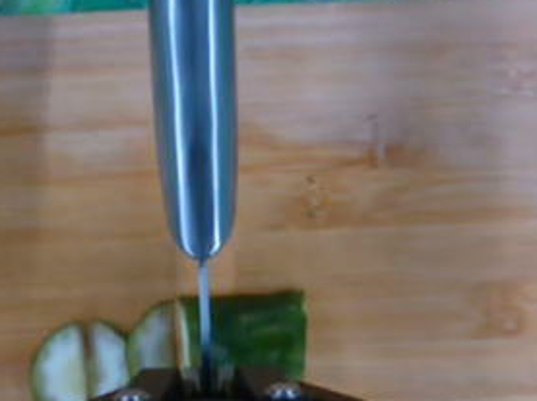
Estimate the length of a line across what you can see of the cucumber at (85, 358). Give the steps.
Physical size ≈ 3.4 cm
Edge pixels: (31, 381), (124, 343)
Apparent size = √((124 − 31)² + (381 − 343)²) = 100 px
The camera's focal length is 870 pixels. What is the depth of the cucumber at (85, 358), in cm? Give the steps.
Depth = focal length × physical size ÷ apparent size = 870 × 3.4 ÷ 100 = 29.6 cm
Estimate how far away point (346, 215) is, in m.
0.30
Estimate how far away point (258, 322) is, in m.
0.29
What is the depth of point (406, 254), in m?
0.30
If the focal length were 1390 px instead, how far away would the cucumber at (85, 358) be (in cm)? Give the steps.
Depth = focal length × physical size ÷ apparent size = 1390 × 3.4 ÷ 100 = 47.3 cm
